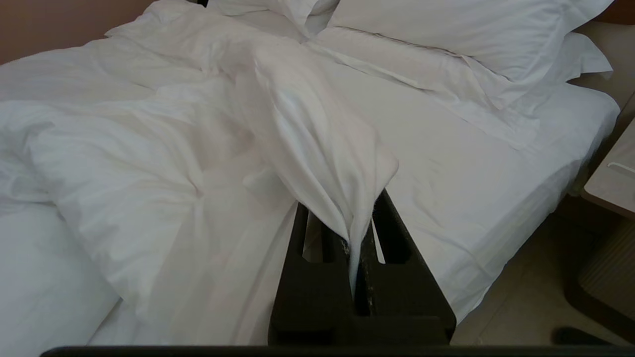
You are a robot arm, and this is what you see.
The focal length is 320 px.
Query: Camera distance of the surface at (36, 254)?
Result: Around 429mm.
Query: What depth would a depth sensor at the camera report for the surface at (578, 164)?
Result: Its depth is about 752mm.
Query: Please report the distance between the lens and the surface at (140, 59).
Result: Roughly 1155mm from the viewpoint.
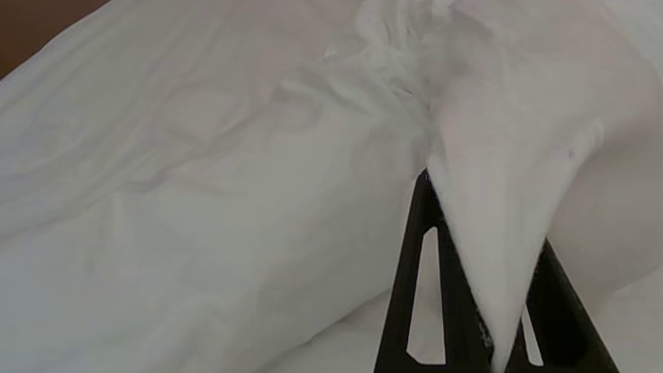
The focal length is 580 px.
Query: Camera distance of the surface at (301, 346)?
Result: Around 593mm.
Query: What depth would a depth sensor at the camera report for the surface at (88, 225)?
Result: Its depth is about 572mm.
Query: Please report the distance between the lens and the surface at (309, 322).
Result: Roughly 549mm from the viewpoint.
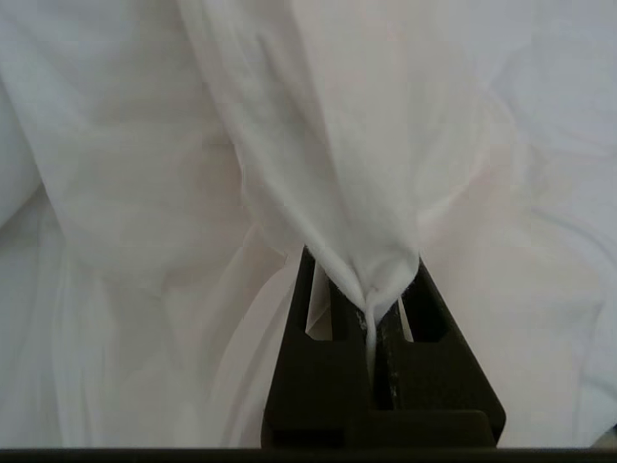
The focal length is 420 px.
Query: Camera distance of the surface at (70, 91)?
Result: Around 197mm.
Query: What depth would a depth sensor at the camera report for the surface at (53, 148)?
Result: Its depth is about 198mm.
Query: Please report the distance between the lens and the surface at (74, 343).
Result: Roughly 224mm from the viewpoint.
